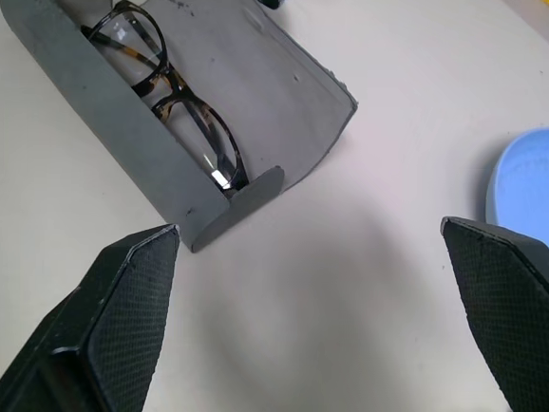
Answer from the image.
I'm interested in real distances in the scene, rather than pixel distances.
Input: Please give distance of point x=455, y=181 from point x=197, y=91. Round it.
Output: 17 centimetres
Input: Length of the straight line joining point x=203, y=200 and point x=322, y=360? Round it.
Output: 9 centimetres
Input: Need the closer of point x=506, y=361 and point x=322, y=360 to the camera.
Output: point x=506, y=361
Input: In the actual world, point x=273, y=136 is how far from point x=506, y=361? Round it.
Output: 16 centimetres
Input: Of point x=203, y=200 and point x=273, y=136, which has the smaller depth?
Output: point x=203, y=200
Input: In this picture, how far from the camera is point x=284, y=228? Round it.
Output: 19 centimetres
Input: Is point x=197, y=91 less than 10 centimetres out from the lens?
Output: no
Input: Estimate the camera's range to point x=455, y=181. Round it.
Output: 24 centimetres
